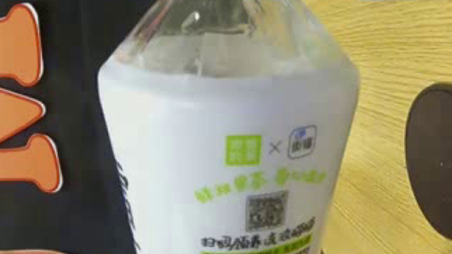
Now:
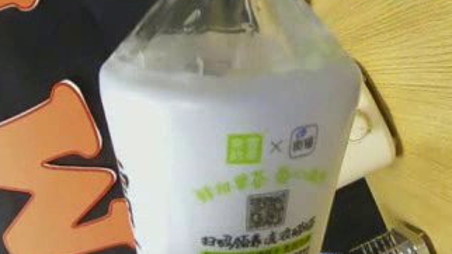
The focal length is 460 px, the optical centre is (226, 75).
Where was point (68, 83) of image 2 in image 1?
[28, 6]
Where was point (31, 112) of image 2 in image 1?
out of view
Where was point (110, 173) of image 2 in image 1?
[34, 108]
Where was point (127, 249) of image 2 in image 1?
[34, 187]
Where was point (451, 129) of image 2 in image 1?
[377, 157]
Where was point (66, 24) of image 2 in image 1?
out of view
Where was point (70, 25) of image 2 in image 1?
out of view
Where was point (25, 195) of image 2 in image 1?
out of view
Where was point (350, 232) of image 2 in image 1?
hidden
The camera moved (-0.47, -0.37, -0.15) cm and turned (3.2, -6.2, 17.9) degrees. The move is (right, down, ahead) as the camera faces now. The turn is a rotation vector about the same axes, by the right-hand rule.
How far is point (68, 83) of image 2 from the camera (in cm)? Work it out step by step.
Same point in image 1: (28, 6)
Lens distortion: too large to triangulate
Depth by eye ≈ 74.0 cm
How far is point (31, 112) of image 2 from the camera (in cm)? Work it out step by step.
Same point in image 1: out of view, so can't triangulate
Depth by eye ≈ 73.7 cm
